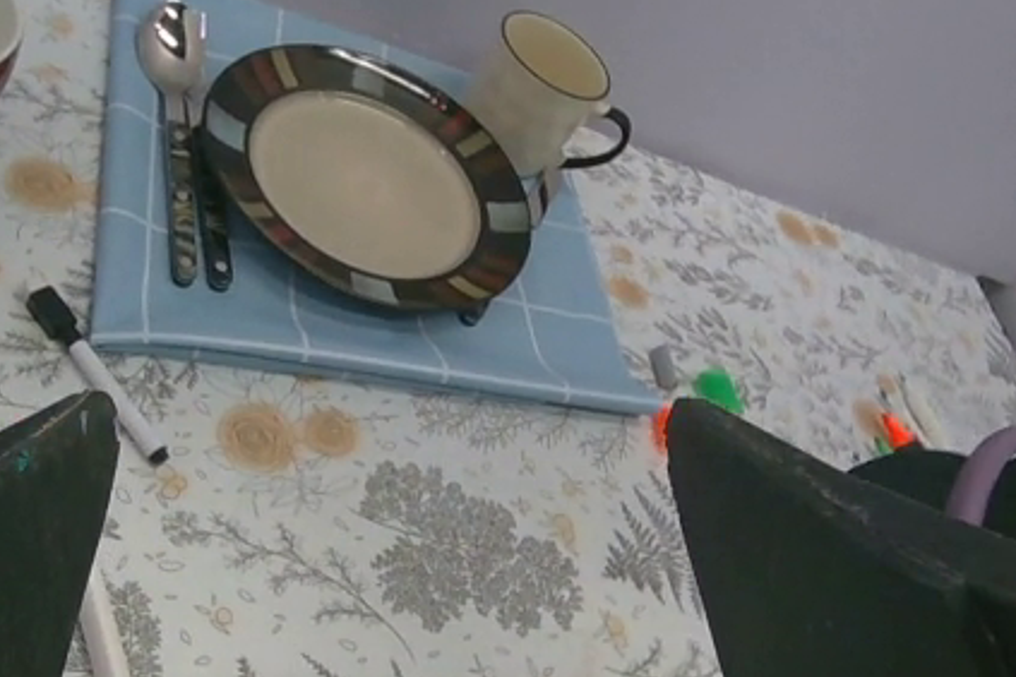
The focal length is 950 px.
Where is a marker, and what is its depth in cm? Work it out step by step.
Position in the image: (46, 308)
Opposite edges: (31, 286), (163, 462)
Apparent size = √((163 − 31)² + (462 − 286)²) = 220 px
True size ≈ 10.8 cm
Depth = focal length × true size / apparent size = 950 × 10.8 / 220 = 46.6 cm
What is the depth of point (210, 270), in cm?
51.0
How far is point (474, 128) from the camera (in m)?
0.661
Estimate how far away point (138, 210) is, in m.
0.515
